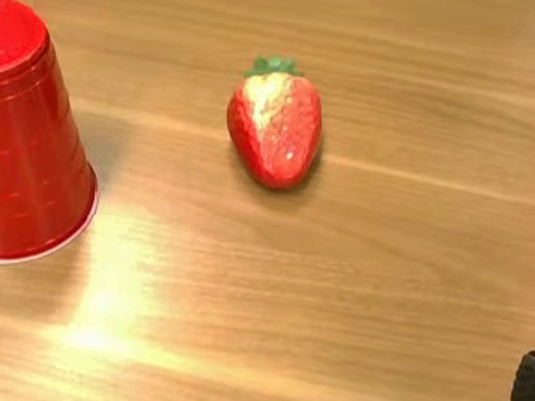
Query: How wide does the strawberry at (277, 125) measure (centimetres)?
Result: 5.7 centimeters.
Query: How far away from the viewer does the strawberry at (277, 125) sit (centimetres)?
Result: 35.3 centimeters.
